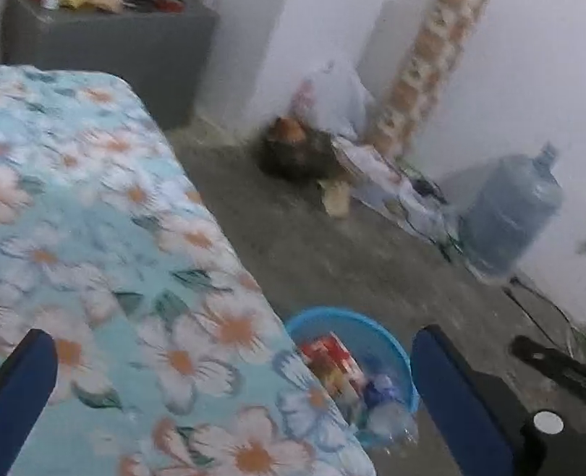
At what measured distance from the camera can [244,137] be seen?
1541 mm

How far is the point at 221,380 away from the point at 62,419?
106 mm

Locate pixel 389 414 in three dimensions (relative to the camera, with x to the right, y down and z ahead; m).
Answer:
(0.149, 0.261, 0.616)

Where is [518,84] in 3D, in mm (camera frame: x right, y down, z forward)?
(827, -530, 1389)

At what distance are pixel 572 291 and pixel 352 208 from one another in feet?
3.131

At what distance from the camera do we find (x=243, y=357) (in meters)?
0.298

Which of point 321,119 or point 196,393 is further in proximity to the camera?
point 321,119

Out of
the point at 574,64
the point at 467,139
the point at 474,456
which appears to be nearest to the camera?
the point at 474,456

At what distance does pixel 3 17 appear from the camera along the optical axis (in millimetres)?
906

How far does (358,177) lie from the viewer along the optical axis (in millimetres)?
1466

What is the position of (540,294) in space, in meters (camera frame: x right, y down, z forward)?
(0.988, 0.231, 1.563)

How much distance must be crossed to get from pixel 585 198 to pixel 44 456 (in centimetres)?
169.3

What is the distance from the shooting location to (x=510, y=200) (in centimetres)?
137.6

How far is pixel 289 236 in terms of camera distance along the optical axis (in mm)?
1244

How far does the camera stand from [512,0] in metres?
1.279

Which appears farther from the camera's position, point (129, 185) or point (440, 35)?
point (440, 35)

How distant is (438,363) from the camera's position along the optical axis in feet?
0.330

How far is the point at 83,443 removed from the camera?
0.205m

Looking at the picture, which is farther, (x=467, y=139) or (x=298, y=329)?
(x=467, y=139)

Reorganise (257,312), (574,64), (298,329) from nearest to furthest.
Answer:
(257,312) → (298,329) → (574,64)

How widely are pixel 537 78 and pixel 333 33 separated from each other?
764 mm

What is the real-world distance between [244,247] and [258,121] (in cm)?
59.6

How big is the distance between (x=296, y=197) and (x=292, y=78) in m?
0.454
